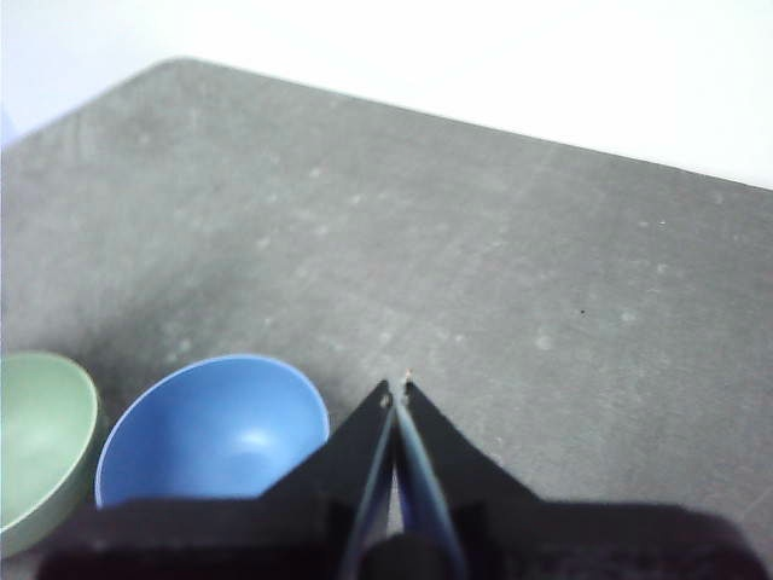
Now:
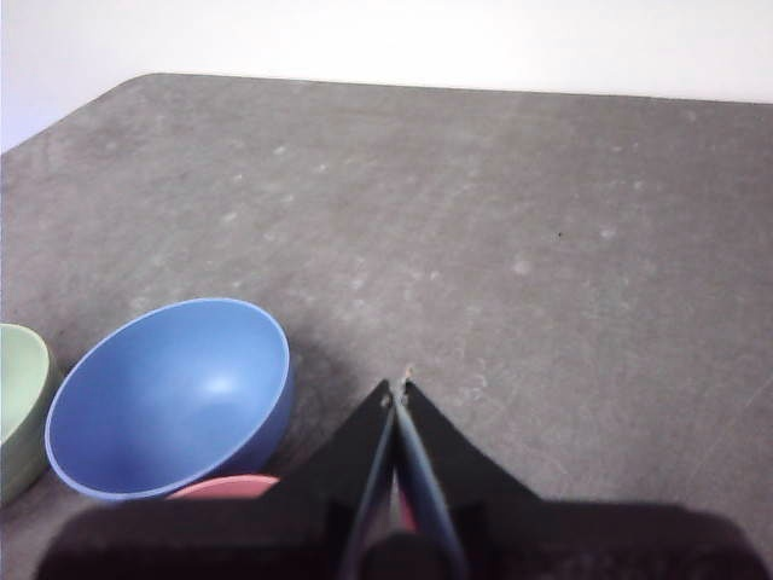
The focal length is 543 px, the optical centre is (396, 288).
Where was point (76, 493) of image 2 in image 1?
hidden
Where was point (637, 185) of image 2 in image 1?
[659, 268]
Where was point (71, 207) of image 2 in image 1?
[104, 207]
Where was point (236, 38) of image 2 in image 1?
[277, 41]
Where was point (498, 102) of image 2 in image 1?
[532, 150]
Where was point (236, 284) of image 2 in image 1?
[267, 320]
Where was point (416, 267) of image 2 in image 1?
[442, 327]
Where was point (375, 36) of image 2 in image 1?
[418, 65]
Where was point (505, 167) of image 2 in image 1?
[535, 227]
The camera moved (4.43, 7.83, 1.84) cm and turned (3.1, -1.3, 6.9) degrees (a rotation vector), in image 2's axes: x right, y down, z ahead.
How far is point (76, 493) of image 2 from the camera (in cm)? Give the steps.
In image 1: hidden, so can't triangulate
Depth by eye ≈ 37.3 cm
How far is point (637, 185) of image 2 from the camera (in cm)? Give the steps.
In image 1: (659, 268)
Lens distortion: small
With the camera's turn undone = (659, 268) rotated by (-3.1, 1.3, -6.9) degrees = (671, 265)
Disparity in y = 265 − 185 = 80 px
Pixels from centre = 265 − 288 = -23 px
Depth = (focal length × move down − pixels from centre × move ahead) ÷ disparity = (543 × 7.83 − (-23) × 1.84) ÷ 80 = (4251.69 − (-42.32)) ÷ 80 = 4294.01 ÷ 80 = 53.7 cm
